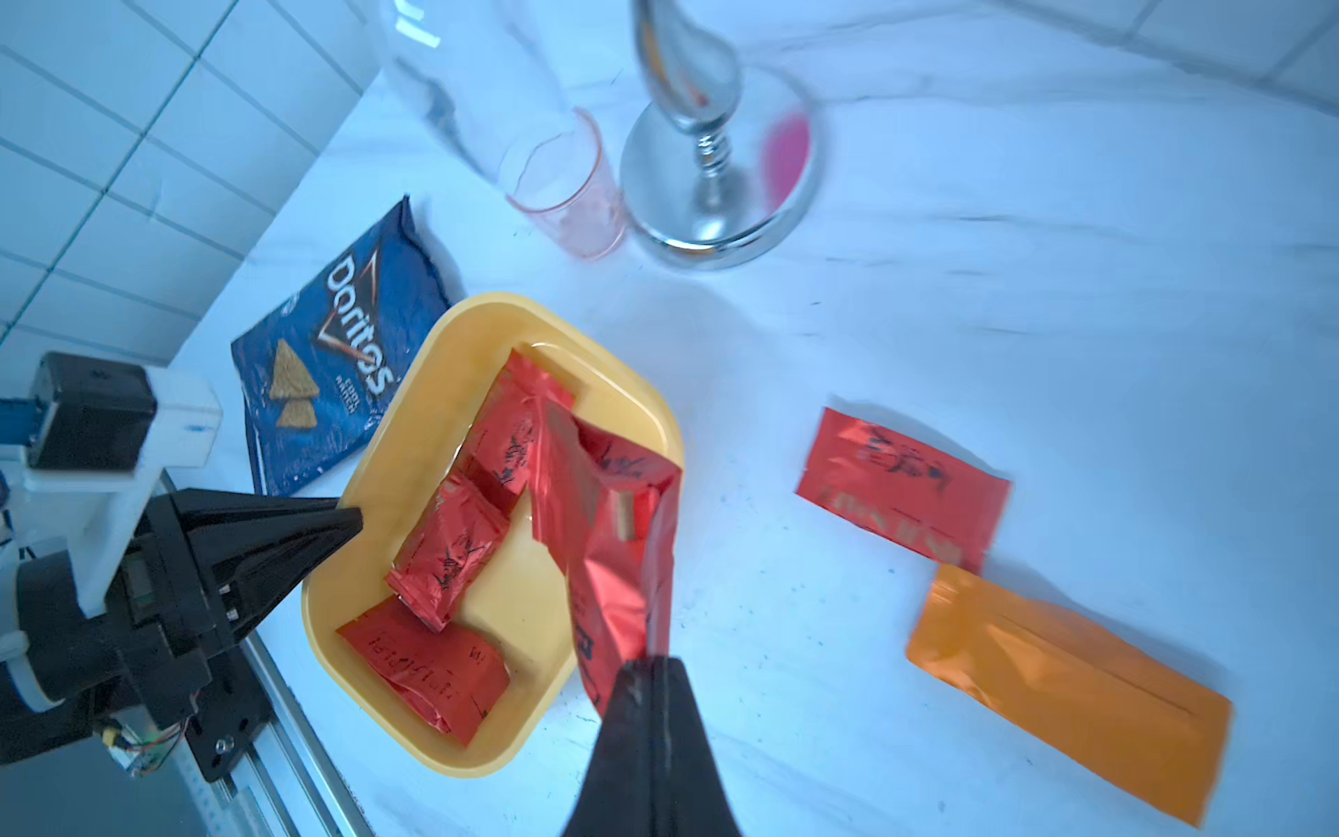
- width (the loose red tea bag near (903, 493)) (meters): 0.06
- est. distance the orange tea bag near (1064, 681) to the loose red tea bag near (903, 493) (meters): 0.11
